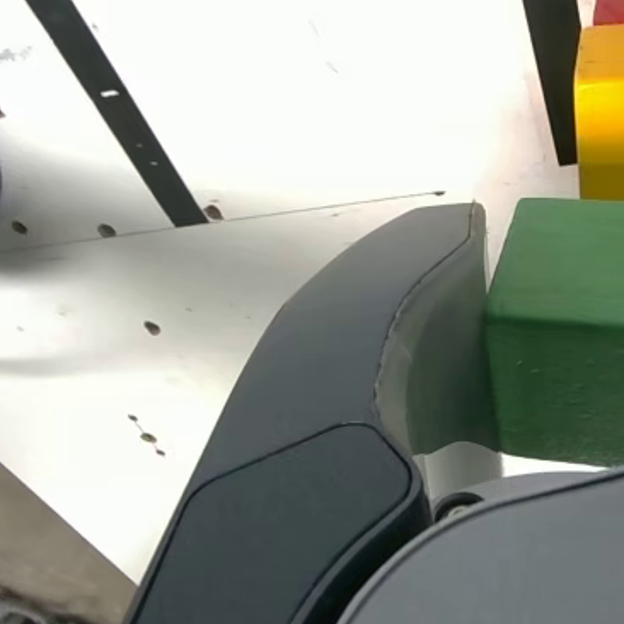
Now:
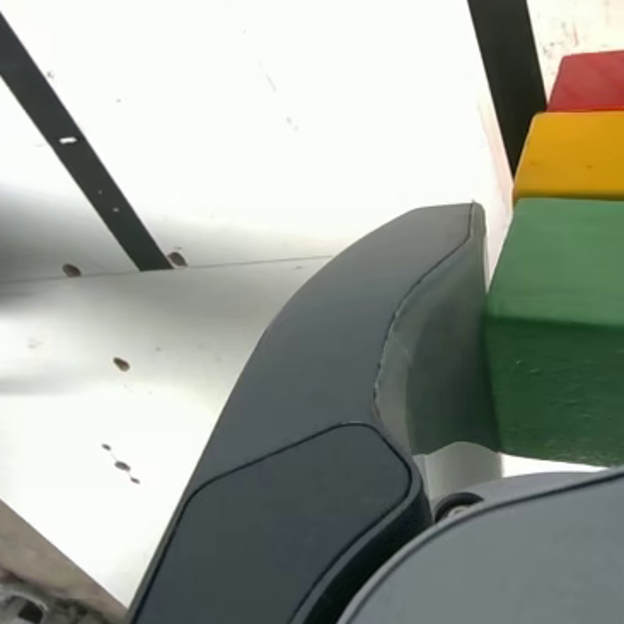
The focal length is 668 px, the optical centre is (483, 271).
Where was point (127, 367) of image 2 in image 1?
[157, 331]
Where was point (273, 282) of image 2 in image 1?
[309, 233]
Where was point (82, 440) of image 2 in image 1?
[110, 414]
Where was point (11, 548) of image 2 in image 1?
[7, 564]
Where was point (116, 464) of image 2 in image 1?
[142, 436]
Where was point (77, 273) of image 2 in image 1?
[112, 233]
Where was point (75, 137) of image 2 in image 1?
[117, 90]
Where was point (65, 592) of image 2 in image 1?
[63, 607]
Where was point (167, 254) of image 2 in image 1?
[204, 208]
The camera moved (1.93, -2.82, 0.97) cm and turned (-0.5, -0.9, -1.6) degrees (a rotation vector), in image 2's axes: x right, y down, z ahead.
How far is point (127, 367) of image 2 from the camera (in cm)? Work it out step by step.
Same point in image 1: (157, 331)
Lens distortion: small
With the camera's turn undone = (157, 331) rotated by (0.5, 0.9, 1.6) degrees = (169, 316)
Shift in y = 316 - 367 = -51 px
Pixels from centre = 316 - 271 = 45 px
Depth = (focal length * move down - pixels from centre * move ahead) / shift = (668 * (-2.82) - 45 * 0.97) / (-51) = (-1883.76 - 43.65) / (-51) = -1927.41 / (-51) = 37.8 cm
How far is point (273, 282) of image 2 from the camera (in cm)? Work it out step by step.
Same point in image 1: (309, 233)
Lens distortion: small
With the camera's turn undone = (309, 233) rotated by (0.5, 0.9, 1.6) degrees = (321, 223)
Shift in y = 223 - 282 = -59 px
Pixels from centre = 223 - 271 = -48 px
Depth = (focal length * move down - pixels from centre * move ahead) / shift = (668 * (-2.82) - (-48) * 0.97) / (-59) = (-1883.76 - (-46.56)) / (-59) = -1837.2 / (-59) = 31.1 cm
